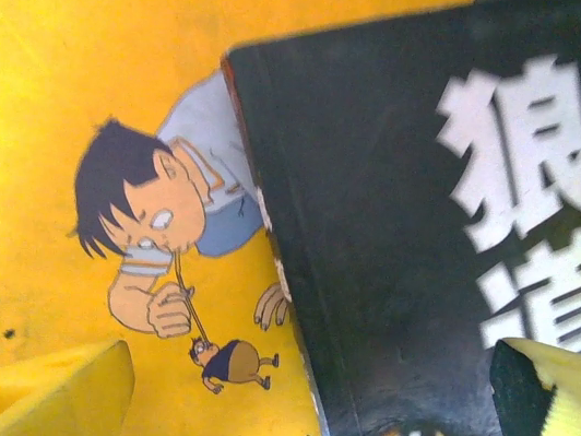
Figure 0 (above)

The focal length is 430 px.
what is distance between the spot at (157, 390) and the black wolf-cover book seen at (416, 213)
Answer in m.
Roughly 0.085 metres in a straight line.
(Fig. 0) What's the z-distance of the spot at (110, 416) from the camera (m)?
Roughly 0.095 metres from the viewpoint.
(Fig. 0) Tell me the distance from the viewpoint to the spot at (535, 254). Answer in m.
That's 0.117 metres.
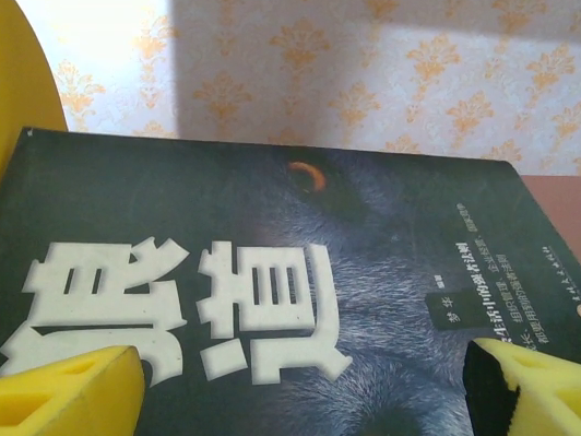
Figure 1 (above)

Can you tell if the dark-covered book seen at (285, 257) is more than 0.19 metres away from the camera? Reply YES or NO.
NO
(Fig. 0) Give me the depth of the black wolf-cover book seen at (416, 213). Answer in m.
It's 0.106 metres away.
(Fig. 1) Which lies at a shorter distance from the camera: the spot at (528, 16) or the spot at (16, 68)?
The spot at (16, 68) is in front.
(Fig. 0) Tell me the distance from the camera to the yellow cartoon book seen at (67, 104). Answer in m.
About 0.114 metres.
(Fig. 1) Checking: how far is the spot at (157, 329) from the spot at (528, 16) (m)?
I'd say 0.465 metres.
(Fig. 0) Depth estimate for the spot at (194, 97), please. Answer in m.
0.117 metres.
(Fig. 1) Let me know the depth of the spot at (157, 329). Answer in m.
About 0.123 metres from the camera.
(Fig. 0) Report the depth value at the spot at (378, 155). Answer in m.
0.103 metres, roughly.
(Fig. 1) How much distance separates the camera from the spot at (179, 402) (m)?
Roughly 0.110 metres from the viewpoint.
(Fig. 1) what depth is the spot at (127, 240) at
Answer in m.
I'd estimate 0.141 metres.
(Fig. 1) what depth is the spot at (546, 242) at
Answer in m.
I'd say 0.173 metres.
